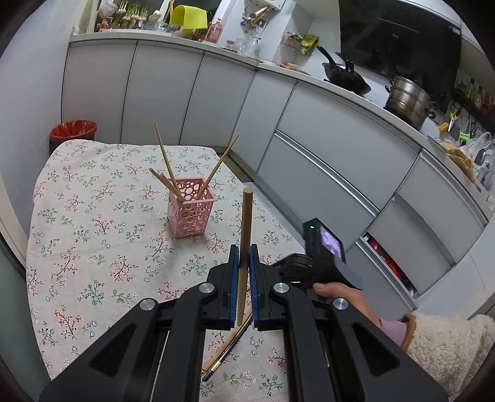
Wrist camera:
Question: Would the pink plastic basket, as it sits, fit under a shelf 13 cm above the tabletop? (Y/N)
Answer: Y

